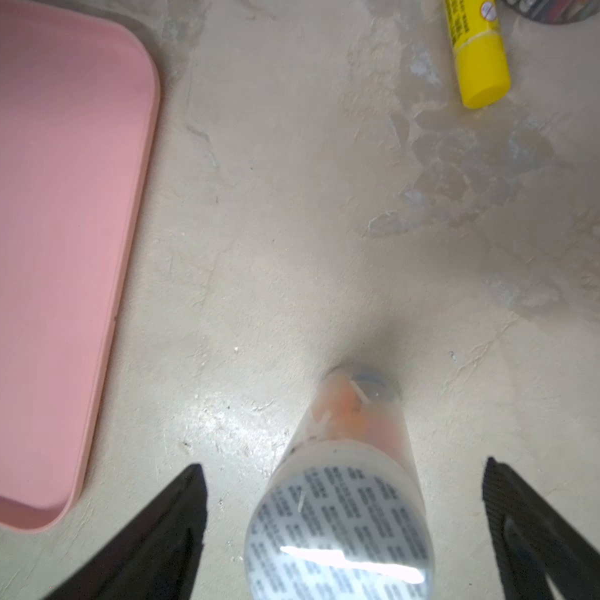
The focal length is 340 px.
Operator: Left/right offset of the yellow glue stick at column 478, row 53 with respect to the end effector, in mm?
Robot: Right by 68 mm
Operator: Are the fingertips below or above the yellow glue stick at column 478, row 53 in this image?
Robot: Below
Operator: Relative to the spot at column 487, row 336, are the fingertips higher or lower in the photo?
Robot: Lower
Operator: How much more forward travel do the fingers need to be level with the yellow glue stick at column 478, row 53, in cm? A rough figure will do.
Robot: About 15 cm
